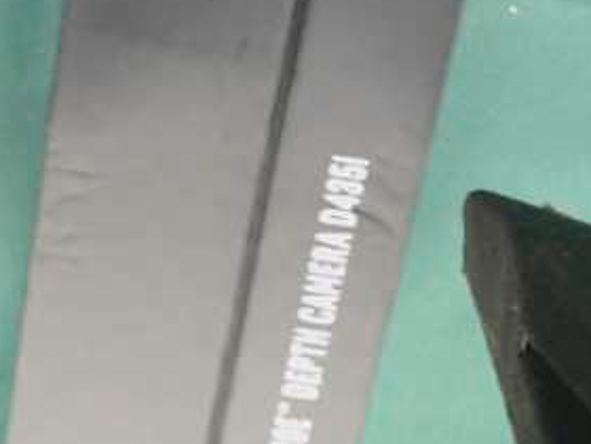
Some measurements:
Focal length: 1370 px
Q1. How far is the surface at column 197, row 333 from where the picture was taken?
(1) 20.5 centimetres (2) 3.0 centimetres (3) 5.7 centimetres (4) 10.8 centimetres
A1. (1) 20.5 centimetres

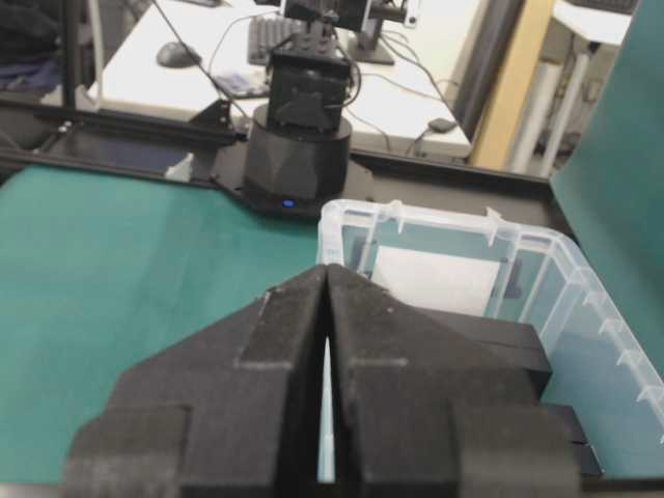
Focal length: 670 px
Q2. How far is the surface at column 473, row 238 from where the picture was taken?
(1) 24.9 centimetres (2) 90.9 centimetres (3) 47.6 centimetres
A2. (3) 47.6 centimetres

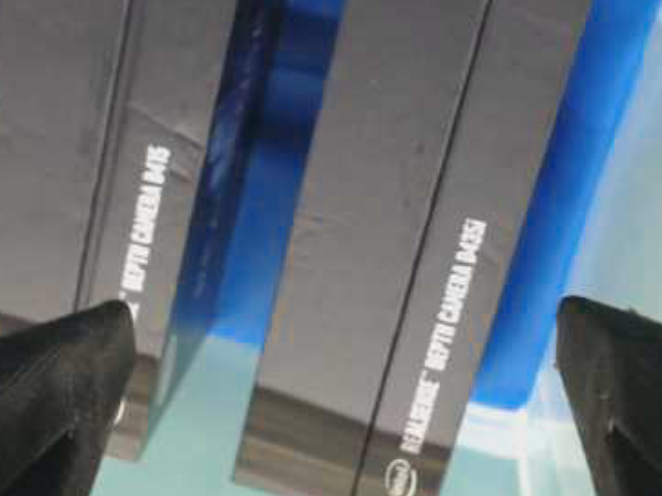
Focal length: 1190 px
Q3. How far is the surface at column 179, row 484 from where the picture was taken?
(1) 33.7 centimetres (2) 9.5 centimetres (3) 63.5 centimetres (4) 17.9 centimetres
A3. (1) 33.7 centimetres

